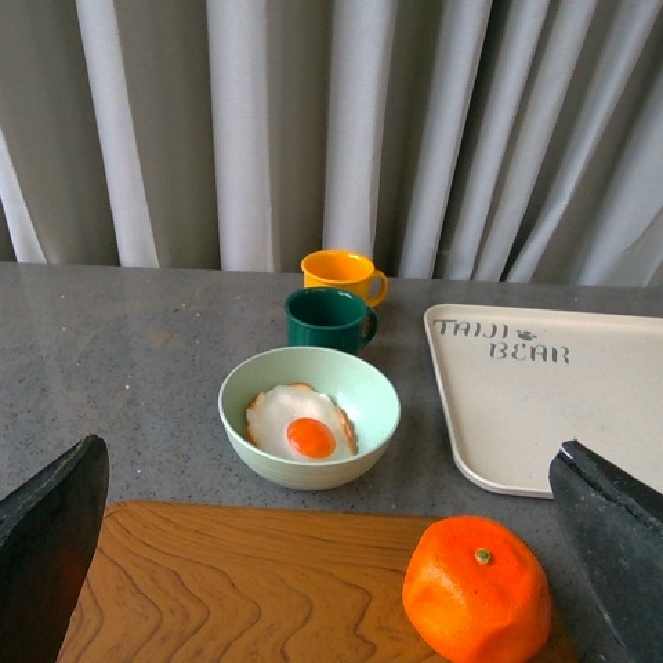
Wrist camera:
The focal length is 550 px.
Quick check: fingertips to the orange at pixel <477, 600>, along the approach axis, how far in m? Return JSON.
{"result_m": 0.083}
Estimate the gripper-frame move that brings the fingertips to the wooden cutting board at pixel <188, 580>. Measure in m. Return JSON. Use signs: + is right and down and forward.
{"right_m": -0.058, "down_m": 0.208, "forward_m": 0.126}
What's the left-right separation from the fingertips to the orange at pixel <477, 600> in m? Return JSON. Count right as positive.
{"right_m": 0.086}
Looking at the wrist feed, should the fingers be moved up or down to point at the orange at pixel <477, 600>? Return JSON.
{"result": "down"}
